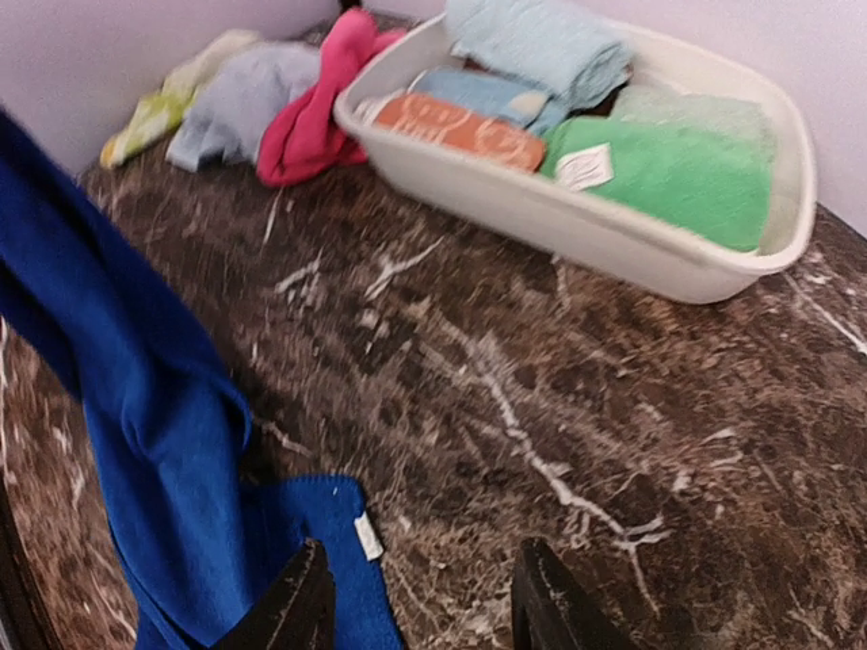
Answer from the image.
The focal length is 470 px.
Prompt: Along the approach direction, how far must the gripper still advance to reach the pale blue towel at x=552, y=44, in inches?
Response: about 12.2 inches

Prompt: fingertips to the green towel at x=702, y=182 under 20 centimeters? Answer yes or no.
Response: no

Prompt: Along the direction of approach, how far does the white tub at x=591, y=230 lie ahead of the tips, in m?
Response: about 0.195 meters

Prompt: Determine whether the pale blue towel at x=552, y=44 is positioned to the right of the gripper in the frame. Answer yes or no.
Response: yes

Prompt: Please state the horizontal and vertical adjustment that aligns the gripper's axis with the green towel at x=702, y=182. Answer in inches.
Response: 6.6 inches right, 2.5 inches up

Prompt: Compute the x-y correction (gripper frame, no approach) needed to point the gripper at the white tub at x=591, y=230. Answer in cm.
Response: 9.9 centimeters right, 2.7 centimeters up

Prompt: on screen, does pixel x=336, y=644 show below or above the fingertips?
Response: below

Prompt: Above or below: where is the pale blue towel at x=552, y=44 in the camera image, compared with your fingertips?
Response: above

